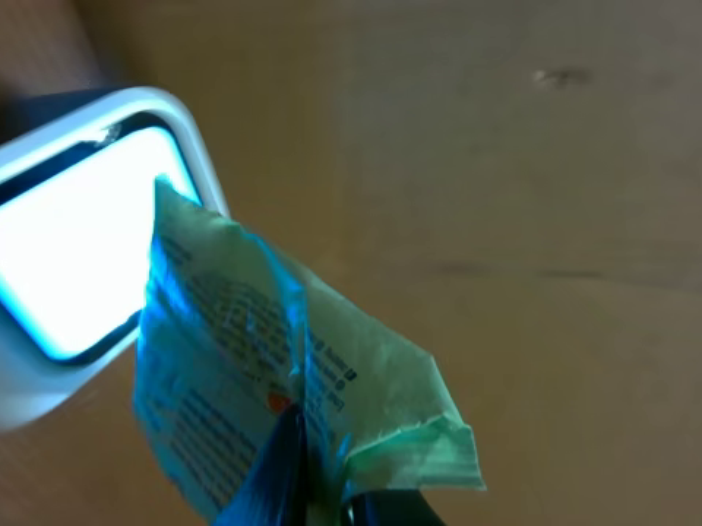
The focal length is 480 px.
So how far is point [0, 326] from point [574, 425]? Measure in centimeters.
31.2cm.
So which is further, point [574, 425] or point [262, 468]?
Point [574, 425].
depth of point [0, 326]
Measure in centimeters.
13.7cm.
Point [423, 233] is how far from the camera? Measure in centimeters.
25.9cm.
Is point [380, 401] at a shallower depth than point [620, 130]? Reply YES or NO.
YES.
Point [369, 412] is less than 3cm from camera, true? Reply YES or NO.
NO.
